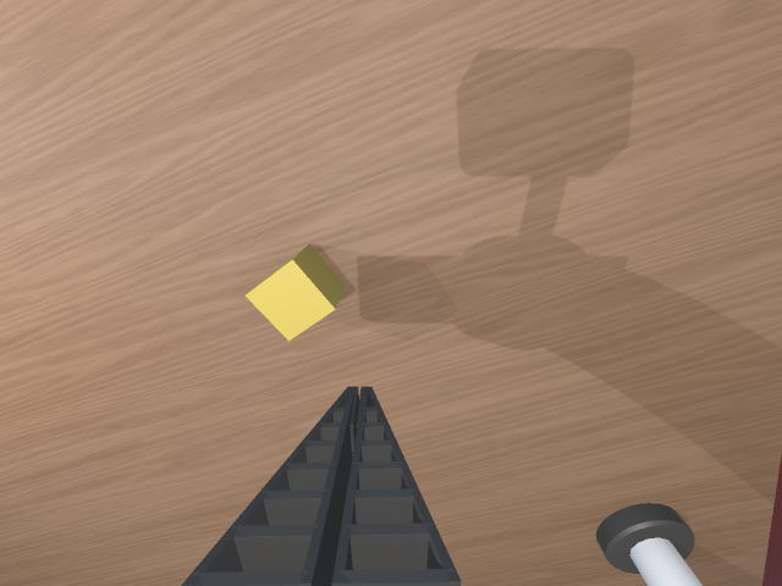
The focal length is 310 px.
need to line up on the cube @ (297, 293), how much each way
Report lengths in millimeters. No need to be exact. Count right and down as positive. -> [-48, 0]
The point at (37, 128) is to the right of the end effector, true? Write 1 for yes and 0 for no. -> 0
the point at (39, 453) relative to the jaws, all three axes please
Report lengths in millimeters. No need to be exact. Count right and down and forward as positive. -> [-338, 190, 149]
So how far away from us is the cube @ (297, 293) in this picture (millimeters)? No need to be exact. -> 197
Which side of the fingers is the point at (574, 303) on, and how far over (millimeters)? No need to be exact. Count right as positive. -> 155
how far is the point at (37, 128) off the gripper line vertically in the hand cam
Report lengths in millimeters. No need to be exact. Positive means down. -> -98
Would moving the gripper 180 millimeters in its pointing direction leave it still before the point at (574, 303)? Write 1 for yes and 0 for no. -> 0
